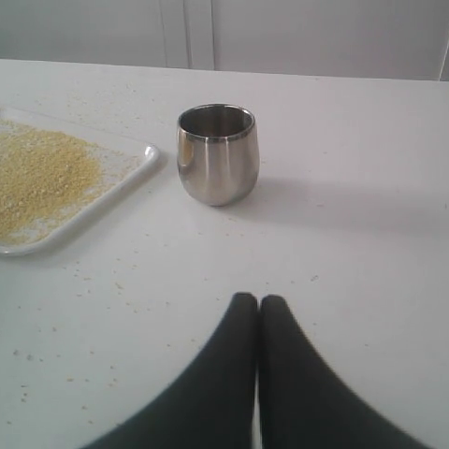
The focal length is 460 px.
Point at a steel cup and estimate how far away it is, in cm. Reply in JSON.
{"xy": [216, 155], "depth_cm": 41.9}
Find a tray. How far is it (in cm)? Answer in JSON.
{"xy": [101, 200], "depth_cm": 45.9}
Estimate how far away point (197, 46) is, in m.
1.204
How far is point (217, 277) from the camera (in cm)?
38.1
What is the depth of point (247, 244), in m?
0.415
